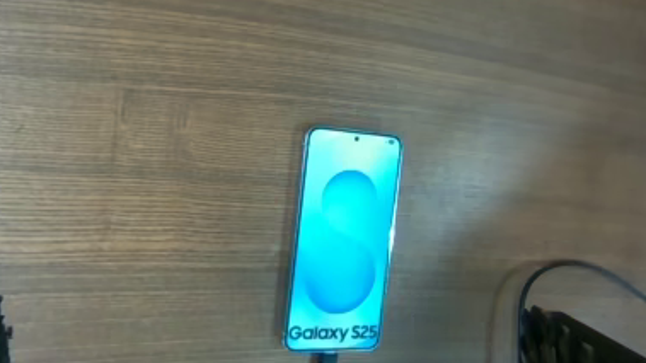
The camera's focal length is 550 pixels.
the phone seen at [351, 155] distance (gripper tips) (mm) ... 274
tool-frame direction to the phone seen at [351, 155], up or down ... down
